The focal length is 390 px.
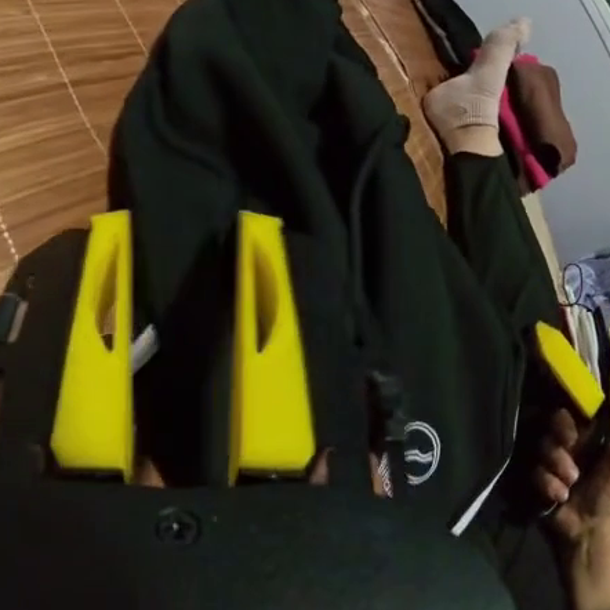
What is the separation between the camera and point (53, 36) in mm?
177

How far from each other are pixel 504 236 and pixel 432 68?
19.61 inches

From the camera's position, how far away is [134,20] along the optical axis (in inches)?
9.07

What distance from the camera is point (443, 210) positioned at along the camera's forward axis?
1.997 ft

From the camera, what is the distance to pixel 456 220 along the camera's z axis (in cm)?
60.8

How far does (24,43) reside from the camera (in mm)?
161

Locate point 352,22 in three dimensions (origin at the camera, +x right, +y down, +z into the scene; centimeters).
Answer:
(10.6, -43.7, 52.9)

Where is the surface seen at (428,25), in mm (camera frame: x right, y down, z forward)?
(410, -746, 925)

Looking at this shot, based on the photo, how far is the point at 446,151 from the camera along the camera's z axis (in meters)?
0.662

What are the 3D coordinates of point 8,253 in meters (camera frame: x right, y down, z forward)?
(-0.145, -0.021, 0.154)

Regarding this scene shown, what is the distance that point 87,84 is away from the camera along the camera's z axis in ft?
0.644

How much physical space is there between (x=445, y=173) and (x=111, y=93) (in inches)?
22.86

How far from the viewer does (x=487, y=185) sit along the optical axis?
0.599m

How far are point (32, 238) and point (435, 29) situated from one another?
3.801ft

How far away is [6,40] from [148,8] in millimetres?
137

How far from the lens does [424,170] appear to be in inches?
22.66
